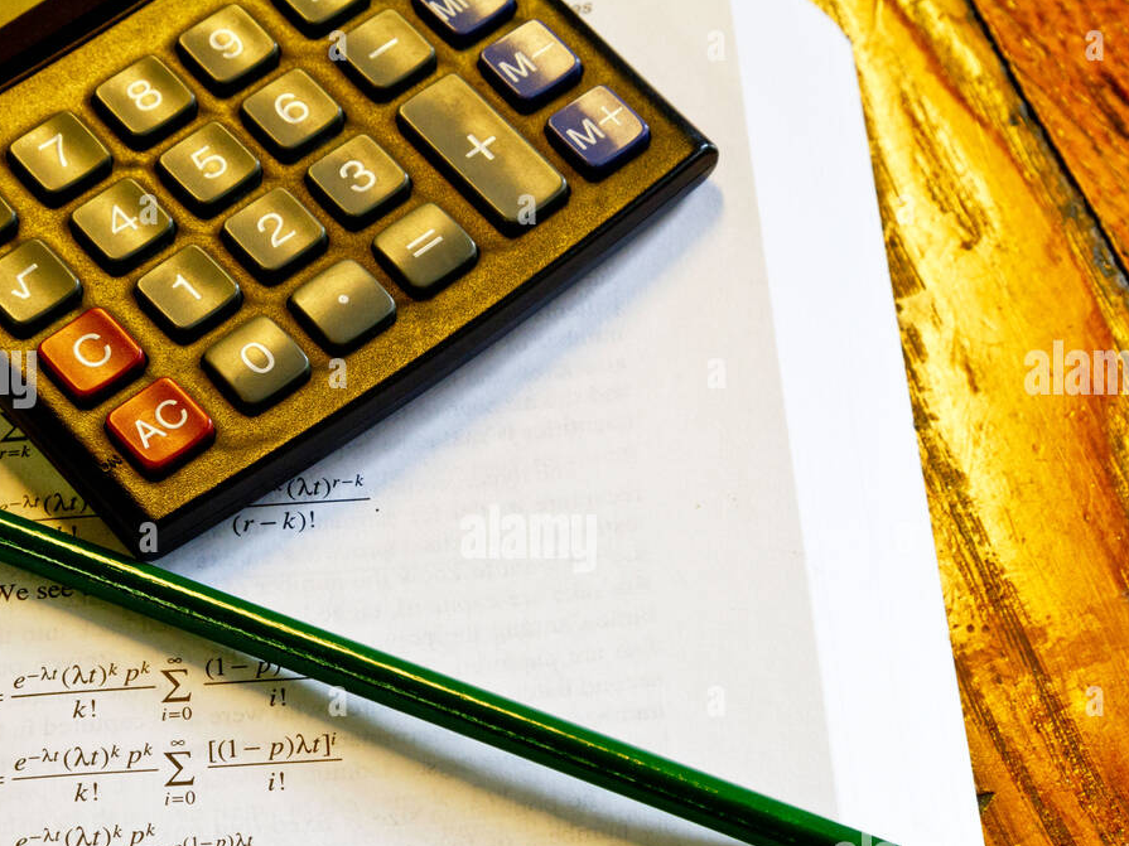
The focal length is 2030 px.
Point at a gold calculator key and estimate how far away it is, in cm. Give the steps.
Location: (256, 365)
Edges: (204, 365), (310, 363)
Size in the image = sqrt((310 - 204)^2 + (365 - 363)^2) = 106 px
Physical size: about 1.5 cm
Distance from the camera = focal length * physical size / size in the image = 2030 * 1.5 / 106 = 28.7 cm
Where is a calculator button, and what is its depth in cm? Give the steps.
Location: (483, 153)
Edges: (419, 93), (545, 211)
Size in the image = sqrt((545 - 419)^2 + (211 - 93)^2) = 173 px
Physical size: about 2.6 cm
Distance from the camera = focal length * physical size / size in the image = 2030 * 2.6 / 173 = 30.5 cm
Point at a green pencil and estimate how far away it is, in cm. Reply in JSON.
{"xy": [360, 672], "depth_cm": 27.9}
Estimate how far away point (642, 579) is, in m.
0.295
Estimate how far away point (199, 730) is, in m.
0.288
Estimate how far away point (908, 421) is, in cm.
30.6
